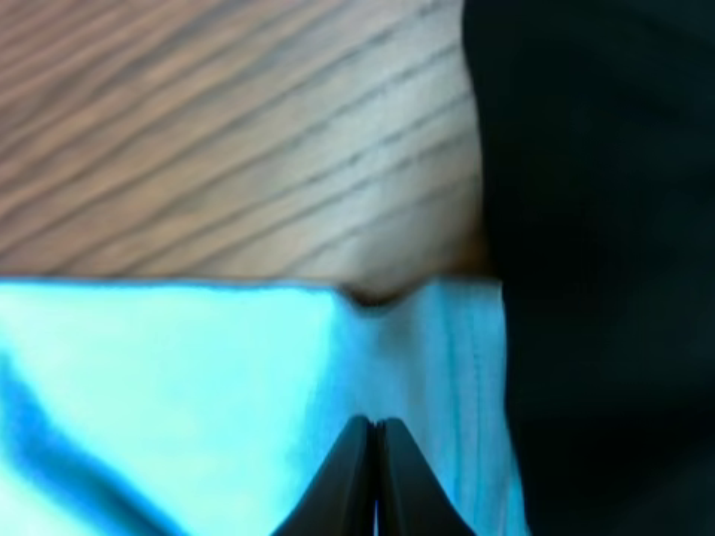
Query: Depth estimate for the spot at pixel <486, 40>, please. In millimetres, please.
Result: Looks like 113 mm.
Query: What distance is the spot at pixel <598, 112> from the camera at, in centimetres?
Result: It's 11.1 cm away.
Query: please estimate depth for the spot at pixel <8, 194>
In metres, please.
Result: It's about 0.146 m away.
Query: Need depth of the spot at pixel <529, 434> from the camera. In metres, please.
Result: About 0.131 m from the camera.
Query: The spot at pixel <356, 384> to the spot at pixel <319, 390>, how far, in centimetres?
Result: Close to 1.1 cm.
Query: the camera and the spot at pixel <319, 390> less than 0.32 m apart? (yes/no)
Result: yes
